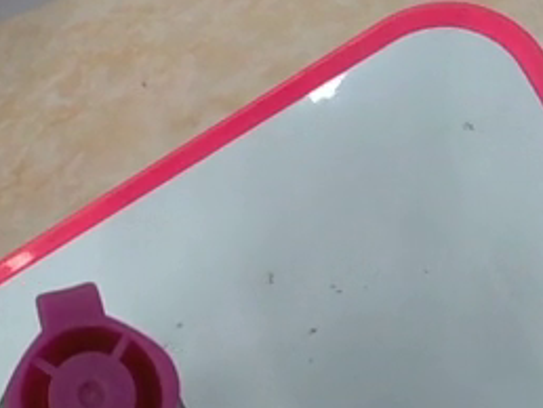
What distance separates the spot at pixel (146, 202) from the camera (centimeters)? Number only. Answer: 21.2
Tell me how much more distant the spot at pixel (57, 257) is than the magenta marker at (93, 398). Answer in centimeters. Number only. Answer: 13.2
Depth reading at the board at (394, 268) (centimeters)? Number only. Answer: 21.0
What is the depth value of the spot at pixel (91, 236) (centimeters)? Number only. Answer: 21.3
From this vantage point, how far off is the spot at pixel (480, 297) (centimeters)? Number only. Answer: 20.9
Is distance camera to the spot at pixel (255, 198) smaller than 12 centimeters? Answer: No
Say how far the magenta marker at (93, 398) is from the board at (394, 268). Answer in centimeters. Number only. Answer: 13.7
